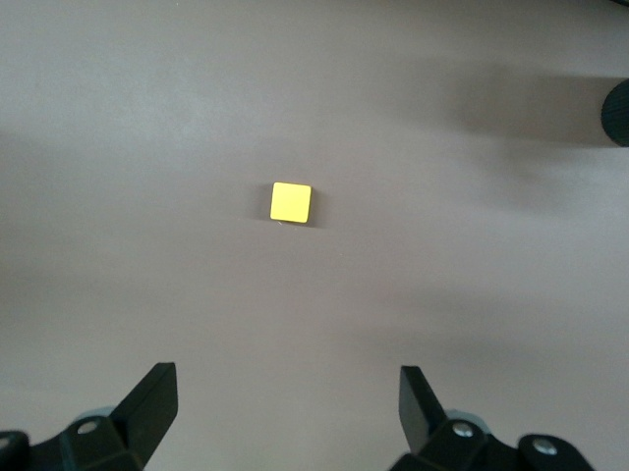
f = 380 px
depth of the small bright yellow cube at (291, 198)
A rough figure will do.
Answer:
51 centimeters
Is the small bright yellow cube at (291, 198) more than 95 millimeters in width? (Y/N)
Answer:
N
